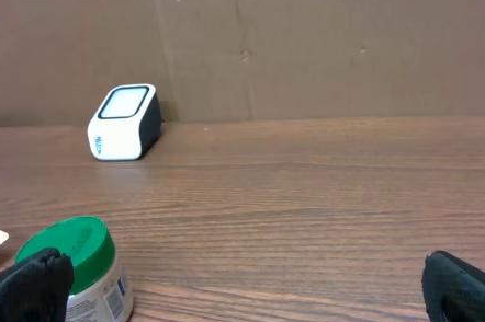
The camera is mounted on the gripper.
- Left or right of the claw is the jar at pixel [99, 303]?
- That's left.
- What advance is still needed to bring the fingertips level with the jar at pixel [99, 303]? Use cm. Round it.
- That'd be 12cm.
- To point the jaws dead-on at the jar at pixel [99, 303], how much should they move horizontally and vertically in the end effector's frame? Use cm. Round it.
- It's 12cm left and 15cm down in the gripper's frame.
